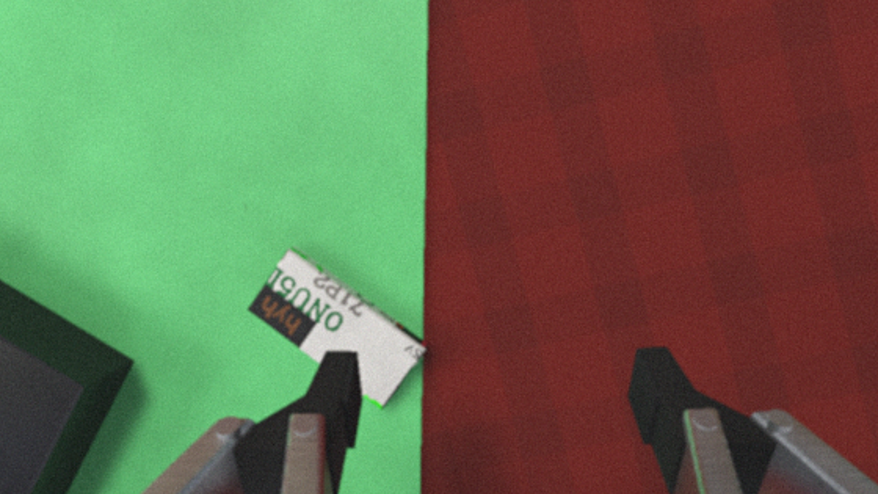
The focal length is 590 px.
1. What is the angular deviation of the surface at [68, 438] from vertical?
0 degrees
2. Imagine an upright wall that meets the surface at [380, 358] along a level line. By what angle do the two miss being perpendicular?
0 degrees
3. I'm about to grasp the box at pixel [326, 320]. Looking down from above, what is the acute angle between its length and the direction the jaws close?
36 degrees
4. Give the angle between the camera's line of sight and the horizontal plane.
79 degrees
